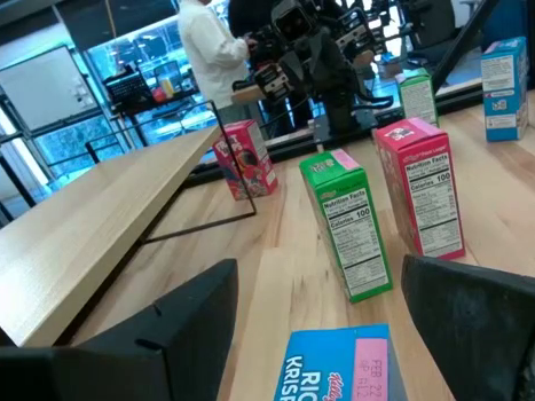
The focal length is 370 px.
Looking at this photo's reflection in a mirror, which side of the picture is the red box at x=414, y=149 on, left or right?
left
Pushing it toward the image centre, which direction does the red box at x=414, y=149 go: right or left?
left
